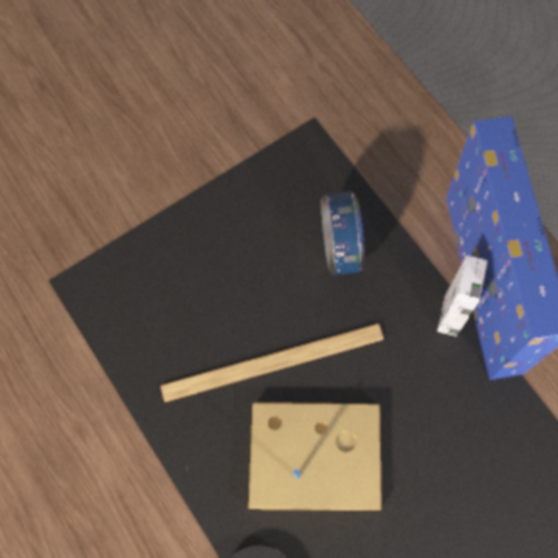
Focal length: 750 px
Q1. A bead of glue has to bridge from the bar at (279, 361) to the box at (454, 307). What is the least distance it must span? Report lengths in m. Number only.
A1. 0.059

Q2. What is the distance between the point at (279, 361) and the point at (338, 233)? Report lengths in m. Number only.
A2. 0.149

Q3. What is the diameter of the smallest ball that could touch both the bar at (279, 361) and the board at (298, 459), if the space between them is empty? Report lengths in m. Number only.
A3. 0.030

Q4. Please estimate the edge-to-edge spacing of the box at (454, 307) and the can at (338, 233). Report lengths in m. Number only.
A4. 0.092

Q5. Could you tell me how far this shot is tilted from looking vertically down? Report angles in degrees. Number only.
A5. 19

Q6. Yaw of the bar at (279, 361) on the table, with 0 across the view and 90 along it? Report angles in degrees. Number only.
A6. 15

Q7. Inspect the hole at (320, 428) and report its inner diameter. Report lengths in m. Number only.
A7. 0.013

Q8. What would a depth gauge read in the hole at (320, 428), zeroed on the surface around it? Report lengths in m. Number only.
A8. 0.011

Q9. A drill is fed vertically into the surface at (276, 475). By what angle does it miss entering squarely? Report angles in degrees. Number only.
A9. 0

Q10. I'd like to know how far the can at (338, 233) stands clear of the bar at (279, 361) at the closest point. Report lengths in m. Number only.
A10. 0.059

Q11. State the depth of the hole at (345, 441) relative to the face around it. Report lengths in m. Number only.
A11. 0.005

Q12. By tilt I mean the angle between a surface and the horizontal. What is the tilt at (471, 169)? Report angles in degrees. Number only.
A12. 90

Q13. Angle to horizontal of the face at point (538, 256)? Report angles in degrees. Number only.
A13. 0

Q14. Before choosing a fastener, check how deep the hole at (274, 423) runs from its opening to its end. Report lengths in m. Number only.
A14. 0.012

